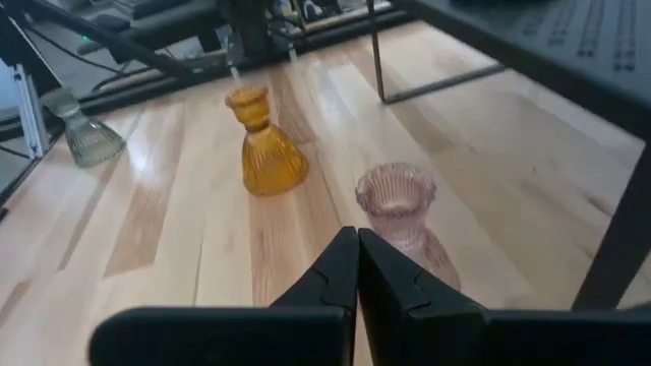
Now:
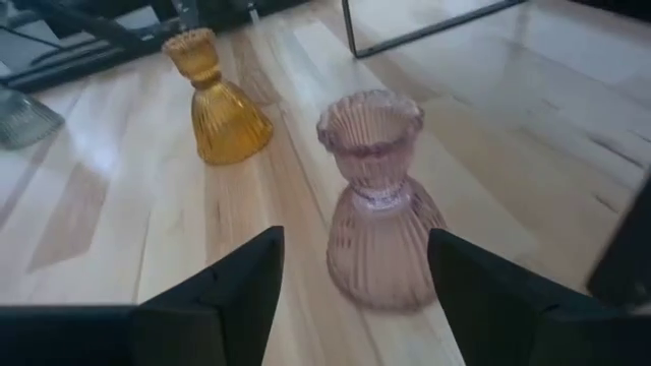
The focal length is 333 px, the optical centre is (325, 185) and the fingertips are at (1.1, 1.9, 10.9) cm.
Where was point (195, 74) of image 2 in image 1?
[249, 121]
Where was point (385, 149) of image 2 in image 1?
[405, 214]
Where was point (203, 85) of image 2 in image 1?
[254, 129]
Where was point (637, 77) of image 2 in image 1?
[630, 147]
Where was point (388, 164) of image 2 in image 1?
[407, 221]
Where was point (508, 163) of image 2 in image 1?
[511, 213]
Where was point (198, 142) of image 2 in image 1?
[245, 176]
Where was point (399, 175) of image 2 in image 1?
[415, 228]
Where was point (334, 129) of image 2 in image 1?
[368, 192]
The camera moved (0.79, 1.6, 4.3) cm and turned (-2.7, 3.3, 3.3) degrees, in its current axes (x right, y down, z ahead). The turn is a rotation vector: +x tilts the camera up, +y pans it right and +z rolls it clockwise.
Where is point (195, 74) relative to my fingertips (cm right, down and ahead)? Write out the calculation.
Match in image 1: (249, 121)
Lens distortion: small
With the camera's turn undone = (249, 121) rotated by (2.7, -3.3, -3.3) degrees = (224, 109)
Shift in y = 109 - 74 = 35 px
Pixels from centre = 109 - 185 = -76 px
Depth = (focal length × move down - pixels from centre × move ahead) / shift = (333 × 1.6 - (-76) × 4.3) / 35 = (532.8 - (-326.8)) / 35 = 859.6 / 35 = 24.6 cm
Right of the camera = (x - centre x) × depth / focal length = (195 - 325) × 24.6 / 333 = -9.6 cm
Down from the camera = (y - centre y) × depth / focal length = (74 - 185) × 24.6 / 333 = -8.2 cm
From the fingertips = (right, down, depth) - fingertips = (-9.6, -8.2, 24.6) - (1.1, 1.9, 10.9) = (-10.7, -10.1, 13.7) cm
Would the fingertips close on that exact spot? no
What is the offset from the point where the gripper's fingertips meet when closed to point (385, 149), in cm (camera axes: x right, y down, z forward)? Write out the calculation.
Match in image 1: (405, 214)
Lens distortion: small
With the camera's turn undone = (405, 214) rotated by (2.7, -3.3, -3.3) degrees = (386, 194)
Shift in y = 194 - 149 = 45 px
Pixels from centre = 194 - 185 = 9 px
Depth = (focal length × move down - pixels from centre × move ahead) / shift = (333 × 1.6 - 9 × 4.3) / 45 = (532.8 - 38.7) / 45 = 494.1 / 45 = 11.0 cm
Right of the camera = (x - centre x) × depth / focal length = (385 - 325) × 11.0 / 333 = 2.0 cm
Down from the camera = (y - centre y) × depth / focal length = (149 - 185) × 11.0 / 333 = -1.2 cm
From the fingertips = (right, down, depth) - fingertips = (2.0, -1.2, 11.0) - (1.1, 1.9, 10.9) = (0.9, -3.1, 0.1) cm
Would the fingertips close on that exact spot? no
